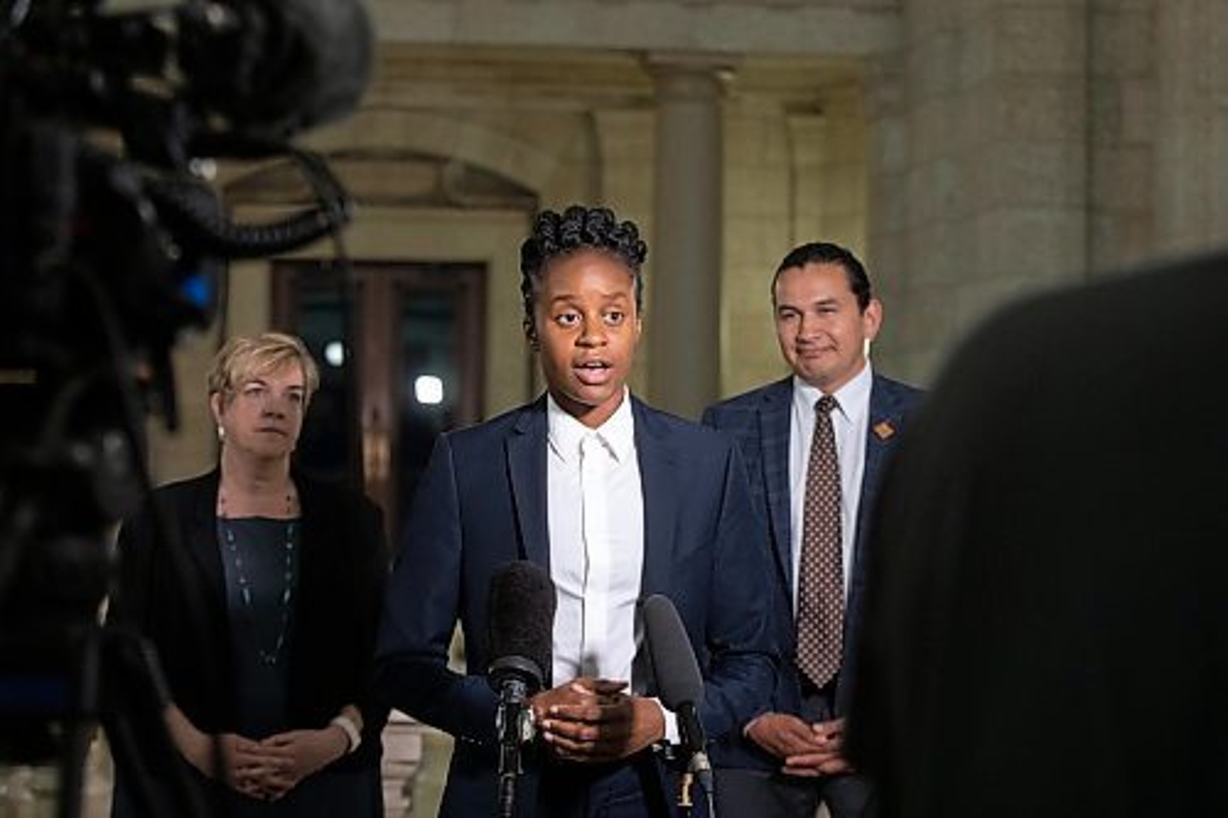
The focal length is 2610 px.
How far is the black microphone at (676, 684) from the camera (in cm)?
365.8
